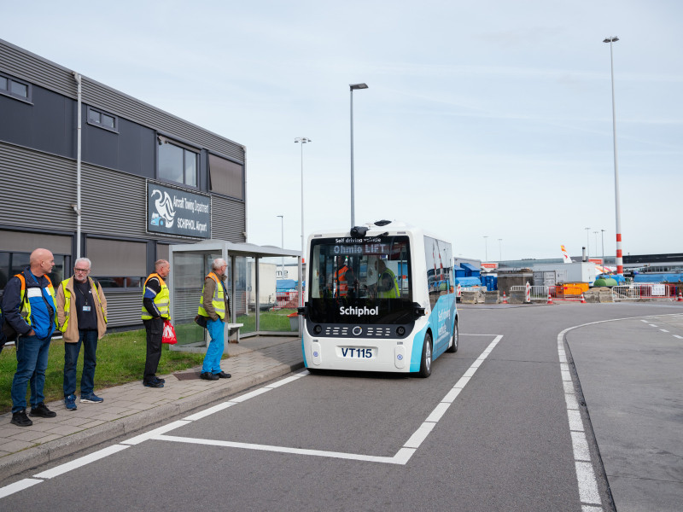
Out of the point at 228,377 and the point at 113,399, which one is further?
the point at 228,377

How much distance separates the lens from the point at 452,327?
12406 mm

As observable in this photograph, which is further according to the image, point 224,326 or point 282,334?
point 282,334

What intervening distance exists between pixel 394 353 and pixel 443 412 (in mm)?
2116

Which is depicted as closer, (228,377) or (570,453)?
(570,453)

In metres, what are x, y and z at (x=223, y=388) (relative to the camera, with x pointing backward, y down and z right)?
(-8.07, 1.82, -1.62)

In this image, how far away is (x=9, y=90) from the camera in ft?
45.3

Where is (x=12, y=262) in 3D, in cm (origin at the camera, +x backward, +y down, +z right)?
(-1354, 15, -756)

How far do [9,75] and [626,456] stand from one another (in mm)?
14636

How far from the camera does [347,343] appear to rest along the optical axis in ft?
30.5

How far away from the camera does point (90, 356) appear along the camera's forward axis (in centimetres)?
720

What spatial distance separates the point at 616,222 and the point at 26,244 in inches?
1901

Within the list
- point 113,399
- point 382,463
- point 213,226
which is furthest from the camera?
point 213,226

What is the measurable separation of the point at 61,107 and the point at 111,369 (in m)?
8.68

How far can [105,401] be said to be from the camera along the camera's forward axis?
725cm

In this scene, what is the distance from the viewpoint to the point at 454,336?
42.3 feet

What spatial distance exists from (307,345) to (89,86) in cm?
1075

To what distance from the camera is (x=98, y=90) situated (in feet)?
53.3

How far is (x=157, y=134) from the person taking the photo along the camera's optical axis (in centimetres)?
1859

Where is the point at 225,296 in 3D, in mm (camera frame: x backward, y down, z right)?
(-9273, 638, -1820)

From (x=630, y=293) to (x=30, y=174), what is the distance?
138 ft

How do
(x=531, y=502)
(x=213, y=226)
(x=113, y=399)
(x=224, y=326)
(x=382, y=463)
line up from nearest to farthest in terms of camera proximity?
(x=531, y=502) < (x=382, y=463) < (x=113, y=399) < (x=224, y=326) < (x=213, y=226)

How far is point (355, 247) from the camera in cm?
956
